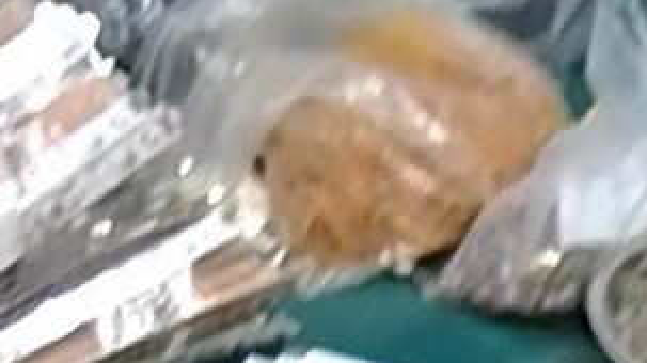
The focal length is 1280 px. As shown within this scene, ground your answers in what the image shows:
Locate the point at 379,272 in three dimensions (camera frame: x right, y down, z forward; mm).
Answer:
(29, 47, 668)

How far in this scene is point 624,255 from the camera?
61.7 cm

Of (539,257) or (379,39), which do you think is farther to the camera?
(379,39)

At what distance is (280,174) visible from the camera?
2.317 feet

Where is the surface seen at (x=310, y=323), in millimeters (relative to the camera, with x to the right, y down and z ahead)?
(-7, 74, 666)

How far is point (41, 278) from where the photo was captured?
0.590m

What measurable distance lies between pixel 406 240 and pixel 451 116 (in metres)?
0.069

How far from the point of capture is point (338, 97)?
0.673m

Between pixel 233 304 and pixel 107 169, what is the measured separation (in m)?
0.086

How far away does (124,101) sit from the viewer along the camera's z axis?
0.588 m

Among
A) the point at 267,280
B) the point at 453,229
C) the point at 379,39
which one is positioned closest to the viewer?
the point at 267,280

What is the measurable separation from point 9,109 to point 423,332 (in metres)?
0.232

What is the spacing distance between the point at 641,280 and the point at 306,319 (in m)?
0.171

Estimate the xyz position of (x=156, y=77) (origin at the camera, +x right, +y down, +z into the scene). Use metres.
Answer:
(-0.096, -0.059, 0.741)

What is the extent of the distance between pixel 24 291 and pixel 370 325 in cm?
18.0

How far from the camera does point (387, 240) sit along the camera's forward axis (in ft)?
2.190

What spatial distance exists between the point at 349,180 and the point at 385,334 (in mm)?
82

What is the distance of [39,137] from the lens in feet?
1.928

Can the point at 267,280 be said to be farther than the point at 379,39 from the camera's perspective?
No

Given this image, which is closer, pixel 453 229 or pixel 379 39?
pixel 453 229

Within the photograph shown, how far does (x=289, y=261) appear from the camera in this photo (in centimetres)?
67.7

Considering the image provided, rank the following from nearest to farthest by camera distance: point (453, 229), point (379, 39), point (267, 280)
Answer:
point (267, 280)
point (453, 229)
point (379, 39)

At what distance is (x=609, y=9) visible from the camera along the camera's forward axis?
2.101 ft
